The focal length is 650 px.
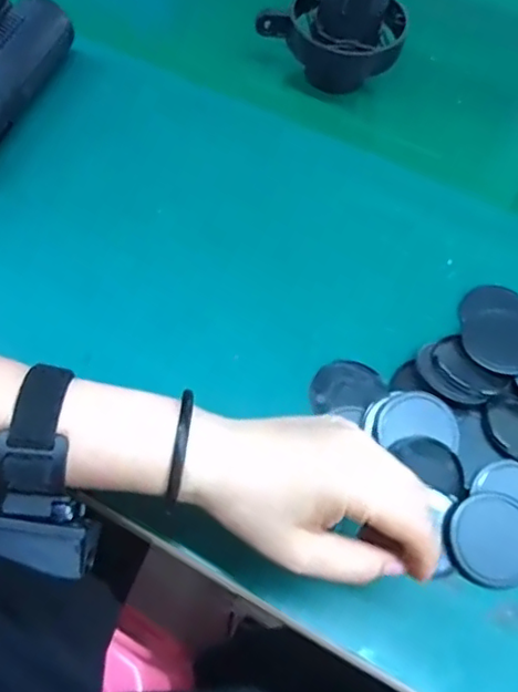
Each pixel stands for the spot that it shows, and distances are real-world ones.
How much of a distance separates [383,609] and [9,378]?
240mm

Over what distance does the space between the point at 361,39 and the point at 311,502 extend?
15.47 inches

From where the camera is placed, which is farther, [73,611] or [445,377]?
[73,611]

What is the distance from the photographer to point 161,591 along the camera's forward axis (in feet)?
3.19

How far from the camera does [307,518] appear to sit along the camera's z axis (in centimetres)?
30.1

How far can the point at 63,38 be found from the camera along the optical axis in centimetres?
52.6

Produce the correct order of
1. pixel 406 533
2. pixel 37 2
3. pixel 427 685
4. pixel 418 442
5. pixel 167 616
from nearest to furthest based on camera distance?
pixel 406 533
pixel 427 685
pixel 418 442
pixel 37 2
pixel 167 616

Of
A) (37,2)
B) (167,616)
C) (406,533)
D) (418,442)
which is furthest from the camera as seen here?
(167,616)

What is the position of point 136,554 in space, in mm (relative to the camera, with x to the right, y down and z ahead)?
(-118, 198, 623)

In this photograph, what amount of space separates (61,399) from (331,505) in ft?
0.45

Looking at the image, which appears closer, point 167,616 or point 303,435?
point 303,435

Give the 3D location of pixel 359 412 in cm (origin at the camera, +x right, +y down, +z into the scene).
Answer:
(6.2, 4.2, 42.1)

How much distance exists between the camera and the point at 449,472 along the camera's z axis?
40.3cm

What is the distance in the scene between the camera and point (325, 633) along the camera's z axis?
1.226ft

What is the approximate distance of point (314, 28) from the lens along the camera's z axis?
1.775 feet

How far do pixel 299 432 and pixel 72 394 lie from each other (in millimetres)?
113

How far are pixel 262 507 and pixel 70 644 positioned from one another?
28.0cm

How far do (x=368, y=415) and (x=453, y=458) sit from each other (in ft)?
0.18

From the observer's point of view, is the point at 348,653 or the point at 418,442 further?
the point at 418,442

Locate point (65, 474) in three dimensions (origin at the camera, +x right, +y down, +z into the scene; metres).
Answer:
(-0.093, 0.061, 0.307)

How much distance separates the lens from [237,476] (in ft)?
1.01

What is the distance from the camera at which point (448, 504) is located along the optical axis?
407 mm

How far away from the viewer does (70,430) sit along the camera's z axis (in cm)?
30.7
